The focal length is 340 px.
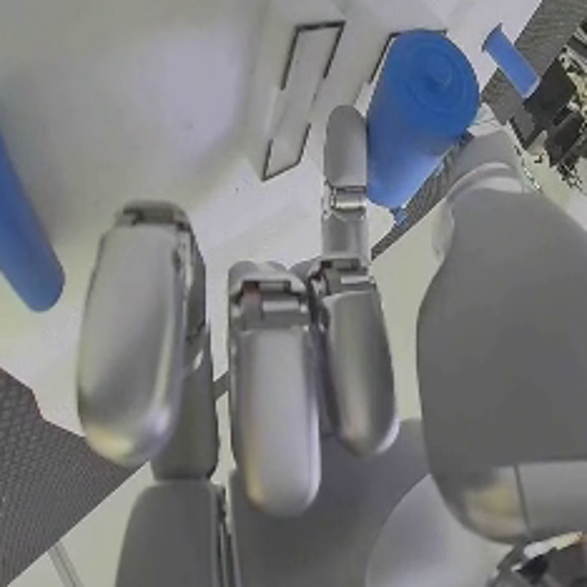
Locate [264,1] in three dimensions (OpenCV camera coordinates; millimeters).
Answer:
(-12, -61, 78)

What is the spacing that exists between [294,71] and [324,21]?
0.56 inches

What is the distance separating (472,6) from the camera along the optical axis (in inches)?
5.33

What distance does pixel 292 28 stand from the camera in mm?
77

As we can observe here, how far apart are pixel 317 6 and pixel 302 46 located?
12mm

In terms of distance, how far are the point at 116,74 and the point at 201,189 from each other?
0.056 meters

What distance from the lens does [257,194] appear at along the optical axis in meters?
0.154

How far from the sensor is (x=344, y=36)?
9.0 centimetres

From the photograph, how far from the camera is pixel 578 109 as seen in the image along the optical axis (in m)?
1.153

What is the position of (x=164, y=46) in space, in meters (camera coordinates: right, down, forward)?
(-0.034, -0.045, 0.073)

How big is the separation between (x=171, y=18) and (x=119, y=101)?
0.021 meters

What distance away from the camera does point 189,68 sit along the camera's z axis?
0.269 ft

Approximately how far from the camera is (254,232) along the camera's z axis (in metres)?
0.181

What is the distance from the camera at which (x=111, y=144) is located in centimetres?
8.4

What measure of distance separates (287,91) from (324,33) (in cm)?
1.8

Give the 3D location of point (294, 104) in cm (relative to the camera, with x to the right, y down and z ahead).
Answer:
(-0.1, -4.7, 10.1)

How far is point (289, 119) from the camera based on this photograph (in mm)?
107

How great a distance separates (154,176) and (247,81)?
0.123ft
